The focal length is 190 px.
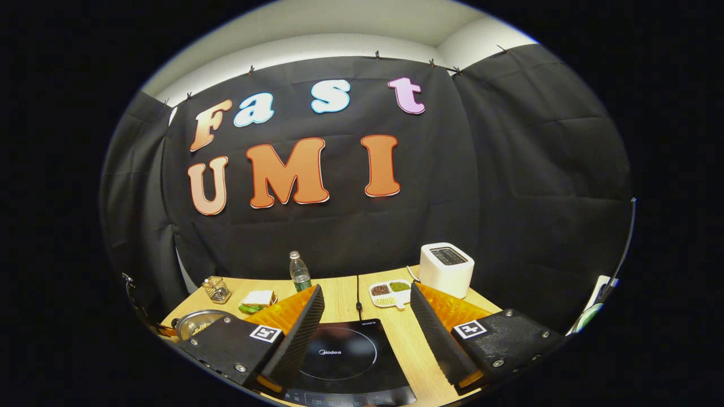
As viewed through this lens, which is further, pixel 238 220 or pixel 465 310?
pixel 238 220

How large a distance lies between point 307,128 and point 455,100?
0.856m

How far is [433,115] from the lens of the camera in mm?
767

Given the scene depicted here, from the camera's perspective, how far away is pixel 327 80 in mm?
682

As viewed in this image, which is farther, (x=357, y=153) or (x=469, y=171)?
(x=469, y=171)

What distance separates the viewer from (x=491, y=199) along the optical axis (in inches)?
29.73

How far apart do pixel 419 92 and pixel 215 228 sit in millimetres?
1326

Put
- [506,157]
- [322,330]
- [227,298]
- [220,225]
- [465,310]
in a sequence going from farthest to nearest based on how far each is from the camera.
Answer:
[220,225], [506,157], [227,298], [322,330], [465,310]

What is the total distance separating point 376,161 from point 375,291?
589 millimetres

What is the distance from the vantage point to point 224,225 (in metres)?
0.693

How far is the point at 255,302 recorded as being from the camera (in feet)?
1.520

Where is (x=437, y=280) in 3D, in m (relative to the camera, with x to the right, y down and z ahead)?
(0.217, 0.235, 0.453)

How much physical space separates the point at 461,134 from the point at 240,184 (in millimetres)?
1144

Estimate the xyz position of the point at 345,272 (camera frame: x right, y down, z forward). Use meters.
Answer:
(-0.078, 0.342, 0.805)

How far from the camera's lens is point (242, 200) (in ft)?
2.263

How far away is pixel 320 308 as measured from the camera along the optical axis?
12.7cm

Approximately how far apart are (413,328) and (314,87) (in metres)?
1.147

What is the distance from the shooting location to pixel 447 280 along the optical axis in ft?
1.393

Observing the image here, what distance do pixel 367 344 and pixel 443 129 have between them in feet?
3.379

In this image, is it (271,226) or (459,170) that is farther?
(459,170)

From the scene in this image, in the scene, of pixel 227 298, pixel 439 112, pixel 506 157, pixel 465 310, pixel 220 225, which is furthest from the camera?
pixel 439 112

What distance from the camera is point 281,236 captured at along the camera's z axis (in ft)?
2.432

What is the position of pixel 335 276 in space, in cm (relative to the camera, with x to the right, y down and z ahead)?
(-12.5, 36.6, 80.2)
